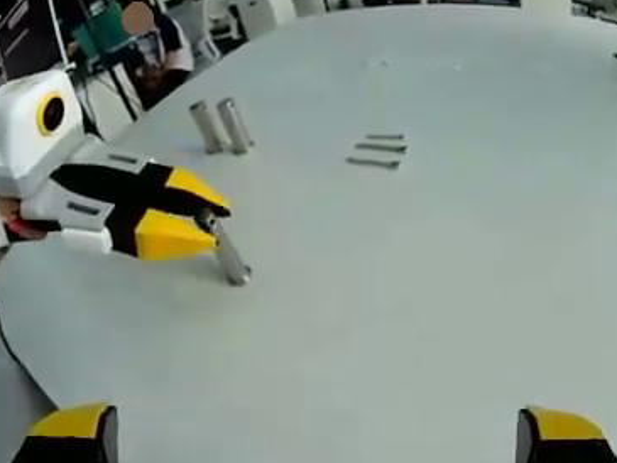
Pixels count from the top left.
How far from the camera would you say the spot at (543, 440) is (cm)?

6.6 centimeters, roughly.

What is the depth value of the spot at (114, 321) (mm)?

Looks like 262 millimeters.

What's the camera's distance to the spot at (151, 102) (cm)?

I'd say 221.2 centimeters.

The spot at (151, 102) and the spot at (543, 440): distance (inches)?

103.1 inches

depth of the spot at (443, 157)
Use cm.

30.3 centimeters or so.

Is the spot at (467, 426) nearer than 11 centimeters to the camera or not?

nope

